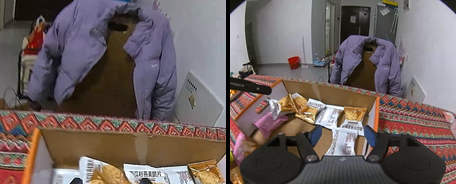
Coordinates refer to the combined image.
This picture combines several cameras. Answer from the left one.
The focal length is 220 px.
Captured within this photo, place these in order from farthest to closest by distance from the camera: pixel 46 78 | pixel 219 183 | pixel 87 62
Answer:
pixel 46 78, pixel 87 62, pixel 219 183

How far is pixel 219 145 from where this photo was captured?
0.330 metres

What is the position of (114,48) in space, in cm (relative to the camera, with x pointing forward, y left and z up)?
(97.3, -0.7, 19.6)

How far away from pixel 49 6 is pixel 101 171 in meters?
4.443

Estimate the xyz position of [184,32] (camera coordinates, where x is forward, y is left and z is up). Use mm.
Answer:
(1485, -516, 449)

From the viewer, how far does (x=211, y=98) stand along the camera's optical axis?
1112 mm

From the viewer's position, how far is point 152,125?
437mm

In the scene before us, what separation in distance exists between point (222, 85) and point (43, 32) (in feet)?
3.545

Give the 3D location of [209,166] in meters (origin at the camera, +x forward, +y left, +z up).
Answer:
(0.332, -0.168, -0.123)

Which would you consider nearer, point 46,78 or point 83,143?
point 83,143

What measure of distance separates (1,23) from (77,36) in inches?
125.91

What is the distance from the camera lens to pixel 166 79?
1.023 metres

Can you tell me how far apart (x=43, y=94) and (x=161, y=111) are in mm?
639

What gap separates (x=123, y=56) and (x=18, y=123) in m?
0.698

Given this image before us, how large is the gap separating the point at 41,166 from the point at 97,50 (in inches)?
29.20

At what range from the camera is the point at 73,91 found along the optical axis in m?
1.013

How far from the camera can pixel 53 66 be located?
104.5 centimetres

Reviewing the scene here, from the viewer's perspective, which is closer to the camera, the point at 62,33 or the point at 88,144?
the point at 88,144

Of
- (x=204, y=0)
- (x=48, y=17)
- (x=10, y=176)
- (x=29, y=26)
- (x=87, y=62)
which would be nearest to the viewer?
(x=10, y=176)

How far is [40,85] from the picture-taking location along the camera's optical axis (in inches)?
42.68

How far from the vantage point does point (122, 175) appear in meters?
0.287

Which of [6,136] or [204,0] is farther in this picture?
[204,0]

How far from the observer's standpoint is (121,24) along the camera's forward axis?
3.161 feet
